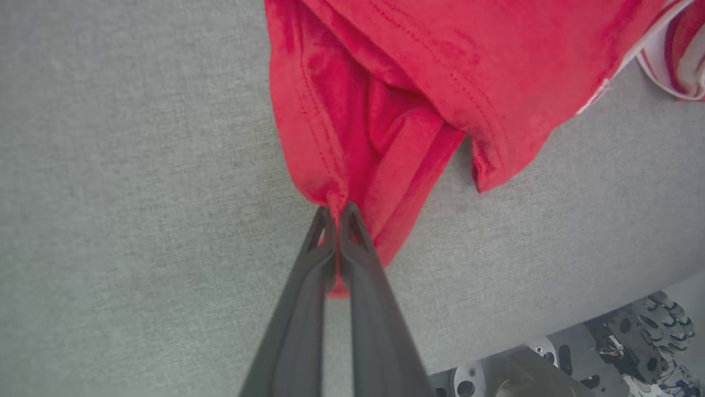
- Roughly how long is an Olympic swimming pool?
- An Olympic swimming pool is 50 metres long.
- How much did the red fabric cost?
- Can't tell from the photo
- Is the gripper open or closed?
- The gripper looks closed, with its tips together on the fabric.
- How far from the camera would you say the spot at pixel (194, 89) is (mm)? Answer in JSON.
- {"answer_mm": 143}
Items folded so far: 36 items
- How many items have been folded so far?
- 36 items
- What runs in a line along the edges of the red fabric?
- A line of stitching
